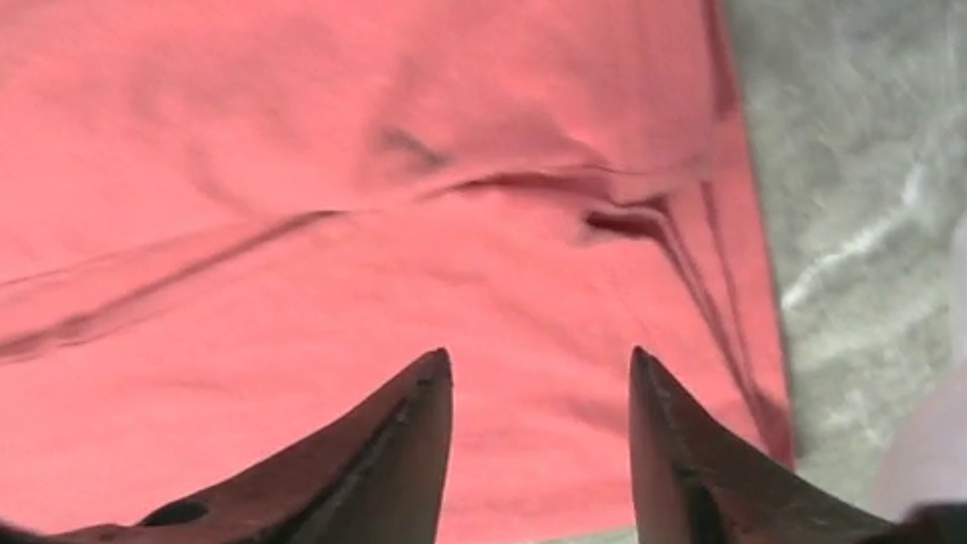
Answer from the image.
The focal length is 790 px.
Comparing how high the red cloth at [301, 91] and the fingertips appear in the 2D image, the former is higher.
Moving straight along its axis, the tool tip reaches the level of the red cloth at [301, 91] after 82 mm.
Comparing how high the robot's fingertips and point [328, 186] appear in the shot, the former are lower.
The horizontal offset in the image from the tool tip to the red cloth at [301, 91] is 63 mm to the left.
